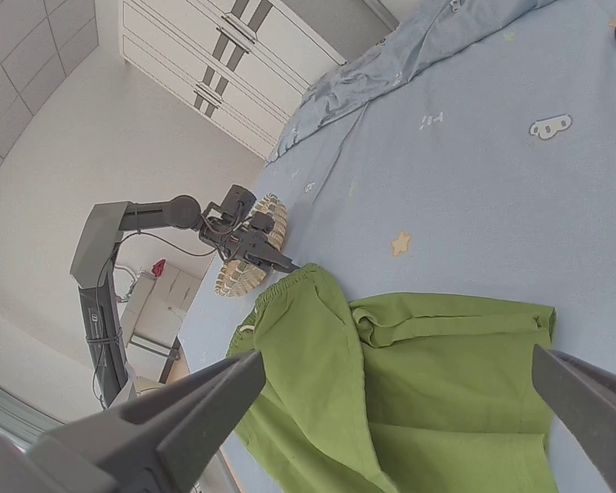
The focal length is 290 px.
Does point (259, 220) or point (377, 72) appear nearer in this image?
point (259, 220)

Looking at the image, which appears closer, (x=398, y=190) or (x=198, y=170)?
(x=398, y=190)

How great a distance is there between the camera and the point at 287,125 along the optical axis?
1.336m

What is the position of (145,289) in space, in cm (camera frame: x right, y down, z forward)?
(-177.0, 48.2, 309.9)

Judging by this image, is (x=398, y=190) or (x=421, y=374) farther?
(x=398, y=190)

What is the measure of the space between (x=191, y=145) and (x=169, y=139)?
0.219m

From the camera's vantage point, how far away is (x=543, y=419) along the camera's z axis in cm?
13.8

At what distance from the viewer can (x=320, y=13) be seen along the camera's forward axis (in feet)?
3.941

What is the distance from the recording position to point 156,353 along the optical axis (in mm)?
3220

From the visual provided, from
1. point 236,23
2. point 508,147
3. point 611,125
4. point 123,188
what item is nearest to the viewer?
point 611,125

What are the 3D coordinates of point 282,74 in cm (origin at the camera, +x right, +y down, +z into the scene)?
(-19.5, -99.2, 155.5)

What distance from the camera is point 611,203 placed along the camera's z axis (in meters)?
0.149

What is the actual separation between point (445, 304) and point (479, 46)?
521mm

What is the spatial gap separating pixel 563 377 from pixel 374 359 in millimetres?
251

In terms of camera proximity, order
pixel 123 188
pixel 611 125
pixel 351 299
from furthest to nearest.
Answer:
pixel 123 188
pixel 351 299
pixel 611 125

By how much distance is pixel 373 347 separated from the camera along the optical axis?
0.308 meters

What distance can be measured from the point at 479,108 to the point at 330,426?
447 millimetres

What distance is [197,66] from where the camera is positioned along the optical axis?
6.010 feet

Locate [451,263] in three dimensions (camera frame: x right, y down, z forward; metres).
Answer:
(0.147, 0.021, 0.277)

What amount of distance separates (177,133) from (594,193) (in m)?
3.000

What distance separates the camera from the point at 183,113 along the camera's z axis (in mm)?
2529

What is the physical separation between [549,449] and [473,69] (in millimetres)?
554

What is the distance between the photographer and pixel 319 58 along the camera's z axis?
4.382 ft
